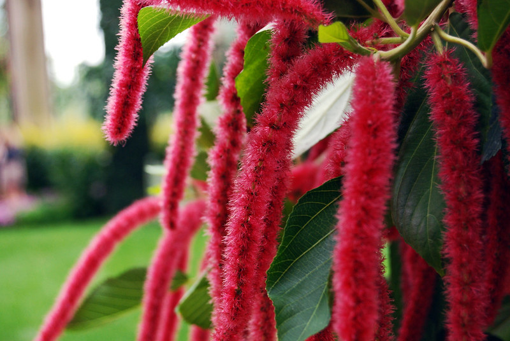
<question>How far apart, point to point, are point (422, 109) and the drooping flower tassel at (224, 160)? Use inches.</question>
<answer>approx. 6 in</answer>
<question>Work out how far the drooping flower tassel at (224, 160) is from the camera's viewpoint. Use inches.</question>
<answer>approx. 22 in</answer>
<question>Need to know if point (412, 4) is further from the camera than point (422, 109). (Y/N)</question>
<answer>N</answer>
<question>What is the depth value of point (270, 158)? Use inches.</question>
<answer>approx. 18 in</answer>
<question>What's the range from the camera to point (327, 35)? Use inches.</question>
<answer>approx. 18 in</answer>
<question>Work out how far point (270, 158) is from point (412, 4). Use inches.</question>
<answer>approx. 6 in</answer>
